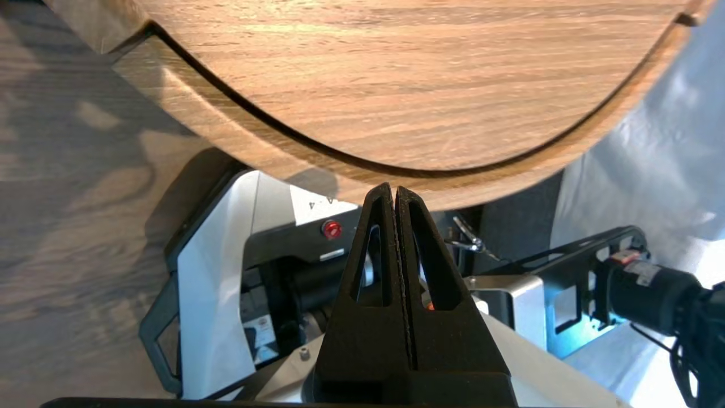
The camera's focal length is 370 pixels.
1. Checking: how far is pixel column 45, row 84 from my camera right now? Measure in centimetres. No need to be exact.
58 cm
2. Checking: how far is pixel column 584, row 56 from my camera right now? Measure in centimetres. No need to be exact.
20 cm
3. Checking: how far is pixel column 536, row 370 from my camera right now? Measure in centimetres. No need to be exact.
30 cm
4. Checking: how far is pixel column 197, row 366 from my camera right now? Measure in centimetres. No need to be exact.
63 cm
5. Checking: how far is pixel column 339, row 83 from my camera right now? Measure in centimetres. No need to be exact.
15 cm
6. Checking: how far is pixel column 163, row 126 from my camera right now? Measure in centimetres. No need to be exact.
69 cm
